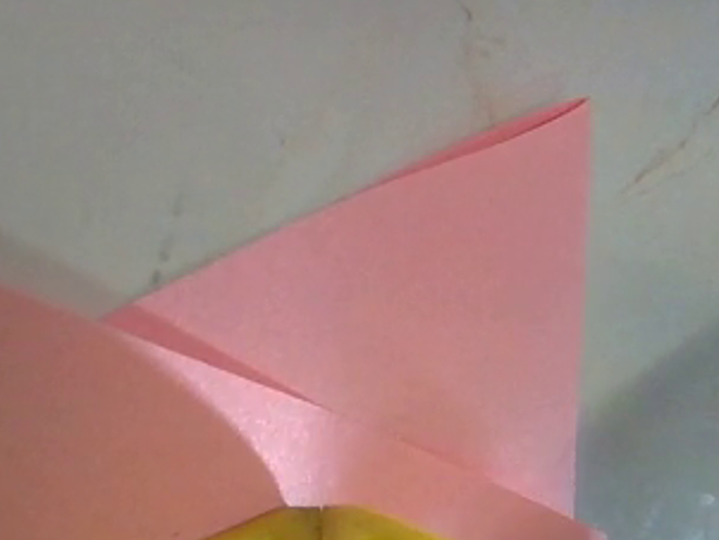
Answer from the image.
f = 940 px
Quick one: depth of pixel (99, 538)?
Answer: The camera is 0.076 metres from pixel (99, 538).
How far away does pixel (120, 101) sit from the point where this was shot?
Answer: 0.065 metres.
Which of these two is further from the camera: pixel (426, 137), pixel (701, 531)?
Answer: Pixel (701, 531), I'd say.
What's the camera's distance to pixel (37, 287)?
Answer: 0.065 metres.
